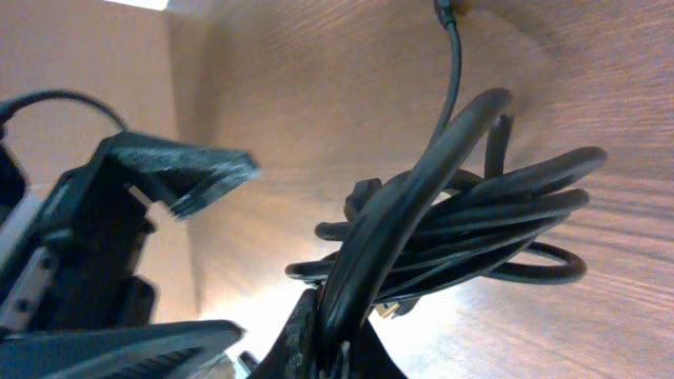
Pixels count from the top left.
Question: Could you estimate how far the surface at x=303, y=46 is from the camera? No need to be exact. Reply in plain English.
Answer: The camera sees the surface at x=303, y=46 at a depth of 0.37 metres.

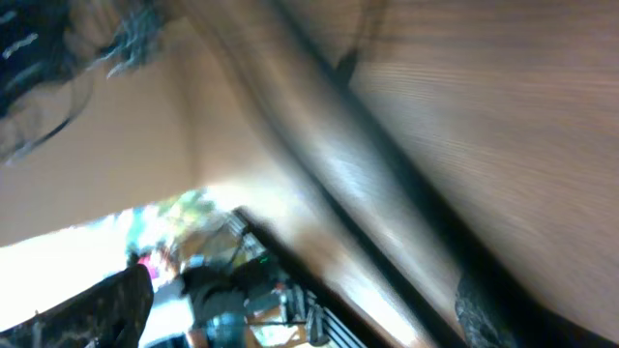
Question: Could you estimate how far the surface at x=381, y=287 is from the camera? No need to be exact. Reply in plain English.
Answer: The camera sees the surface at x=381, y=287 at a depth of 0.34 metres.

